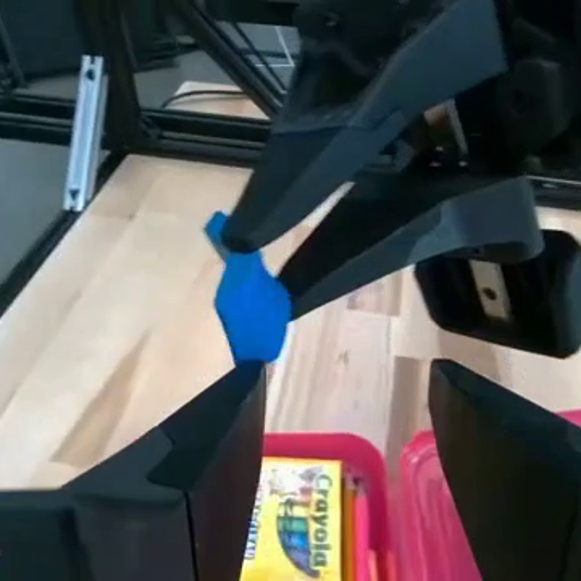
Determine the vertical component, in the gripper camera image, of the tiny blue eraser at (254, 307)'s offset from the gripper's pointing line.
up 0.012m
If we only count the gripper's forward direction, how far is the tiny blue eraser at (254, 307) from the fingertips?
approximately 0.010m
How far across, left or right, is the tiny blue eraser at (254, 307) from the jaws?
left 0.021m
